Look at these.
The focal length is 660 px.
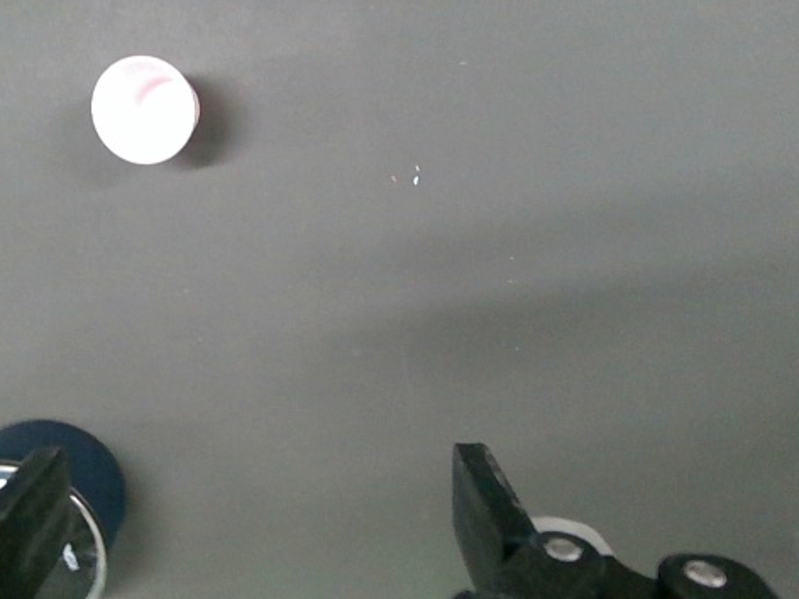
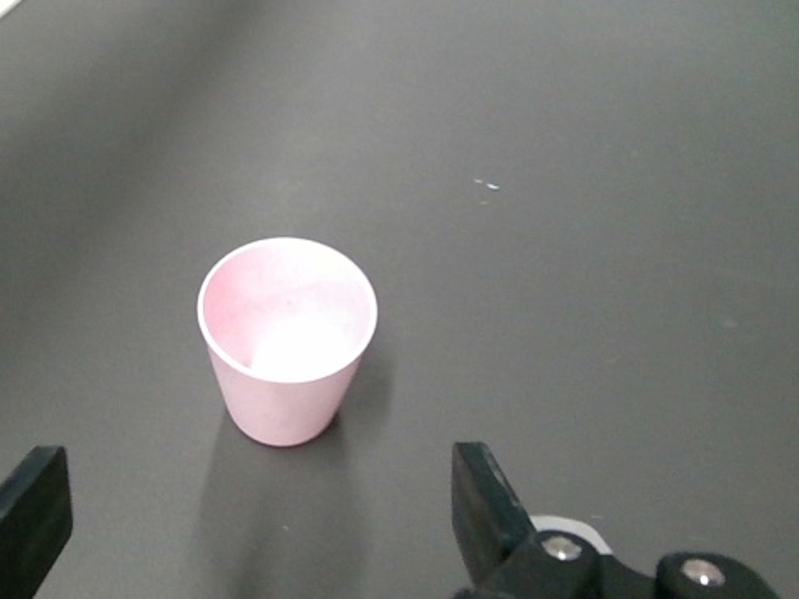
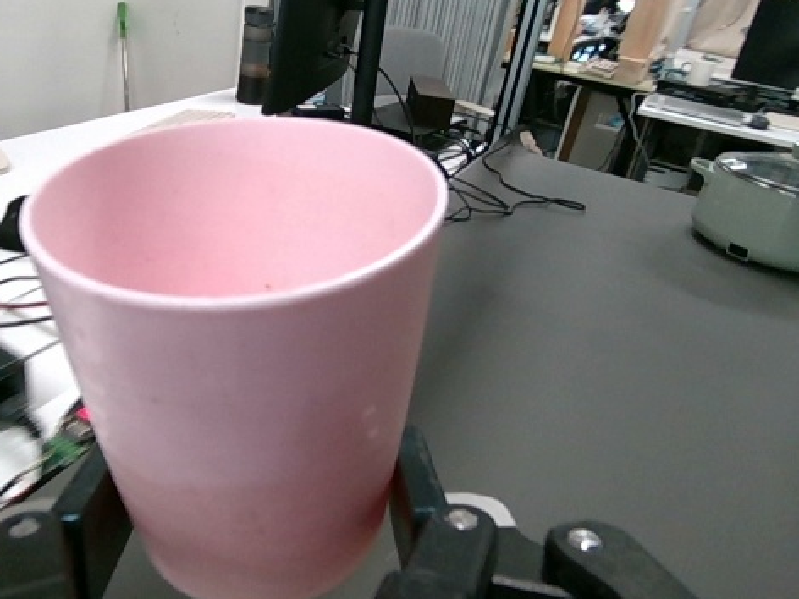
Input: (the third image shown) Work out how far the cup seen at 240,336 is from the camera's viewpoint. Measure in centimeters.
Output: I'd estimate 8.5cm.
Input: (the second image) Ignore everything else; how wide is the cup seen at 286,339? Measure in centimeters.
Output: Around 7.2cm across.
